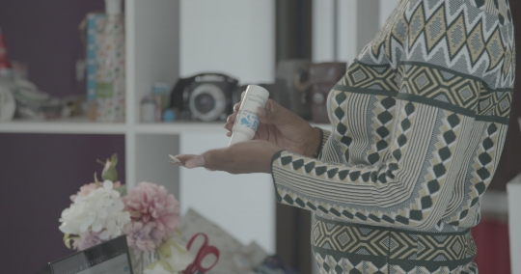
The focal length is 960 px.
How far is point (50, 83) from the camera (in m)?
2.389
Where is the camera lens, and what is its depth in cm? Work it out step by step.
Position in the image: (207, 102)
Edges: (205, 83), (208, 121)
Size in the image = √((208 − 205)² + (121 − 83)²) = 38 px
Actual size ≈ 8.0 cm
Depth = focal length × actual size ÷ size in the image = 960 × 8.0 ÷ 38 = 202.1 cm
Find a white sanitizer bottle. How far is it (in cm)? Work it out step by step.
Position in the image: (248, 114)
Edges: (235, 143), (260, 87)
Size in the image = √((260 − 235)² + (143 − 87)²) = 61 px
Actual size ≈ 9.2 cm
Depth = focal length × actual size ÷ size in the image = 960 × 9.2 ÷ 61 = 144.8 cm
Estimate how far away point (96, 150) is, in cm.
241.3
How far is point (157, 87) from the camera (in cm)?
203.0
